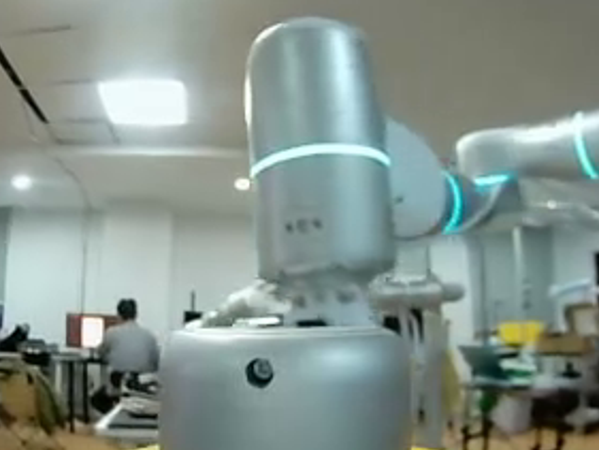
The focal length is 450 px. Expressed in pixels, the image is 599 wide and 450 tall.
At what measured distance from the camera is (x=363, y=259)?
0.902ft

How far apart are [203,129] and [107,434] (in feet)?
9.283

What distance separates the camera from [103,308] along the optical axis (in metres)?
4.476

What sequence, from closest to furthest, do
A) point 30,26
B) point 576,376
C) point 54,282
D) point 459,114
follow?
point 576,376
point 30,26
point 459,114
point 54,282

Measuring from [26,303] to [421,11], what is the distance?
184.30 inches

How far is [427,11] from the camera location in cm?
218.8

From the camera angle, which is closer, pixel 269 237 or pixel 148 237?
pixel 269 237

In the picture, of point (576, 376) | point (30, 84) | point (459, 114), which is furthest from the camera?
point (459, 114)

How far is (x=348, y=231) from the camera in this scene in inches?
10.78

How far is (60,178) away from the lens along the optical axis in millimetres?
4035

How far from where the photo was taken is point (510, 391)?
1.879m

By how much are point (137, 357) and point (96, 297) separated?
1.206m

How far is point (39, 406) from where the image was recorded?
2778 mm

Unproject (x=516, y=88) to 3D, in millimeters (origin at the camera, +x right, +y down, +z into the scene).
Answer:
(1535, -991, 2849)

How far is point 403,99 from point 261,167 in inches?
121.54

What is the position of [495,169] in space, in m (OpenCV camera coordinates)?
(0.310, -0.092, 0.668)

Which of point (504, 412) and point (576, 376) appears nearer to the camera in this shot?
point (576, 376)

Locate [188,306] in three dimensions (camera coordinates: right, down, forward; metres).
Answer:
(-1.189, 0.861, 4.692)

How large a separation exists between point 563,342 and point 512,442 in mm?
1152

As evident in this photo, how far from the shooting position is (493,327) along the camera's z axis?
4.406 m

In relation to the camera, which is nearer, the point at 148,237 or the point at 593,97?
the point at 593,97

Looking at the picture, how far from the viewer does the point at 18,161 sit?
3.548 metres

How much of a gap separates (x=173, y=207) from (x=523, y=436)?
4205 mm
